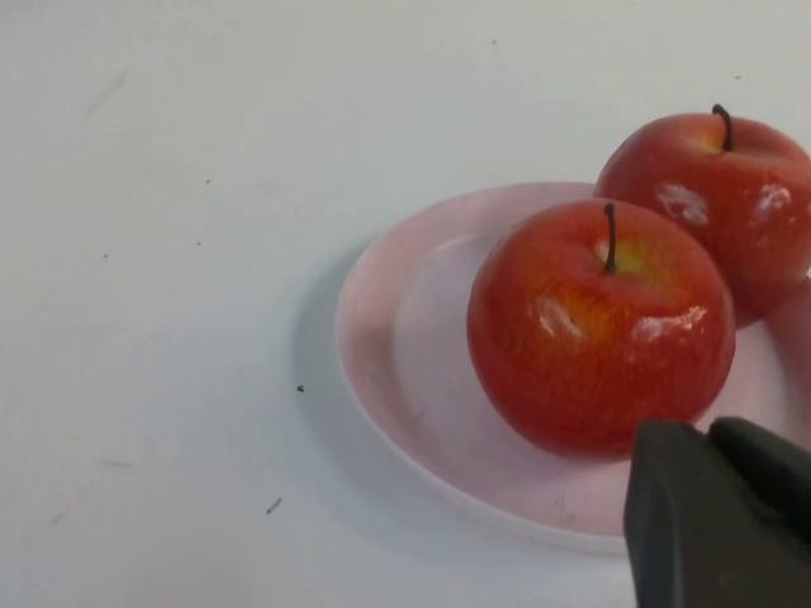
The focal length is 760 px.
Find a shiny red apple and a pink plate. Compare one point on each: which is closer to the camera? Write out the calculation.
Shiny red apple: at (601, 319), depth ≈ 19.9 cm
Pink plate: at (409, 374), depth ≈ 28.0 cm
Comparison: 19.9 < 28.0
Closer to the camera: shiny red apple
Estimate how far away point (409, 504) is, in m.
0.242
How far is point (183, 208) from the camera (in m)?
0.367
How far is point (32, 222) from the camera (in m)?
0.362
